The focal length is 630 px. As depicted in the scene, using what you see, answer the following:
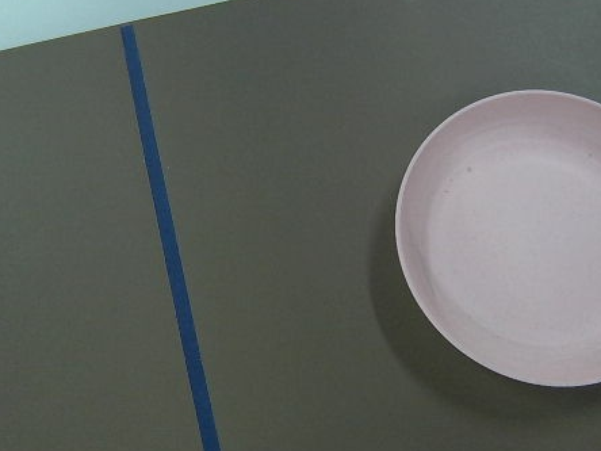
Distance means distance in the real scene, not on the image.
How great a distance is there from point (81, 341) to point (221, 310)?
92mm

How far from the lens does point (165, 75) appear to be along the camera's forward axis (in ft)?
1.550

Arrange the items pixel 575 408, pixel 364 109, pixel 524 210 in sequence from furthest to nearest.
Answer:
pixel 364 109
pixel 524 210
pixel 575 408

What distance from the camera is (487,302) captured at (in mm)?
409

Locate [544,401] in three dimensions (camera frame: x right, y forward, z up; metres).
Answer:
(0.157, 0.392, -0.113)

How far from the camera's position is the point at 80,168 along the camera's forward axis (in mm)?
454

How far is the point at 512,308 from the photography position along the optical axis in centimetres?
40.7

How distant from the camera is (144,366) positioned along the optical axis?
411 millimetres

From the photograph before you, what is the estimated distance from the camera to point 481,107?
16.92 inches

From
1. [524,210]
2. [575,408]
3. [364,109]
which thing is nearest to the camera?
[575,408]

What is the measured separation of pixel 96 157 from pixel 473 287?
0.907ft

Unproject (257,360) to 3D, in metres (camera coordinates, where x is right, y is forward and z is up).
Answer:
(-0.028, 0.409, -0.088)

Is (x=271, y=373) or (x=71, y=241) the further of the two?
(x=71, y=241)

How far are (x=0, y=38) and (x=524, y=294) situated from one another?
437mm

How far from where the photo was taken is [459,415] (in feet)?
1.287

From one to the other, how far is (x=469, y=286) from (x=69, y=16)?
37.2 centimetres

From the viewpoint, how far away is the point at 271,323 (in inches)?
16.36

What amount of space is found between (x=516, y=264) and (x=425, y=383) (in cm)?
10.2

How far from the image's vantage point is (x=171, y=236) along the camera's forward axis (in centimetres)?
43.6

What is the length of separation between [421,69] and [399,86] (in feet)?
0.070

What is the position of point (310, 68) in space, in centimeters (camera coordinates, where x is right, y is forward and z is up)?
(0.8, 46.9, 11.6)

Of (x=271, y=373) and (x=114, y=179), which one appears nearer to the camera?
(x=271, y=373)
